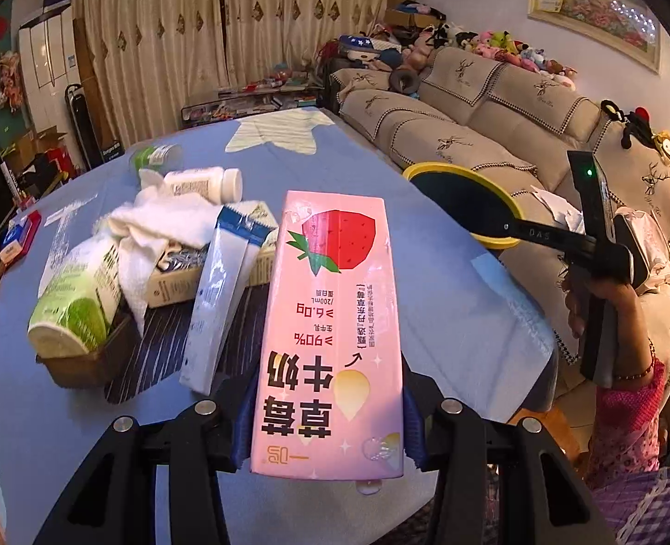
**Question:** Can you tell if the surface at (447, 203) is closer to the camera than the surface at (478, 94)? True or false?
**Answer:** true

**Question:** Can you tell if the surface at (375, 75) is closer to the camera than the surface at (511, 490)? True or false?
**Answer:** false

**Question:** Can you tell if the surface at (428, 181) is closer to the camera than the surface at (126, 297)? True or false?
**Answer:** false

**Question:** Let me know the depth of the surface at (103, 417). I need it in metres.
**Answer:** roughly 0.131 metres

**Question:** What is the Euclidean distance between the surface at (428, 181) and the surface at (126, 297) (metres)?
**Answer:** roughly 0.513 metres

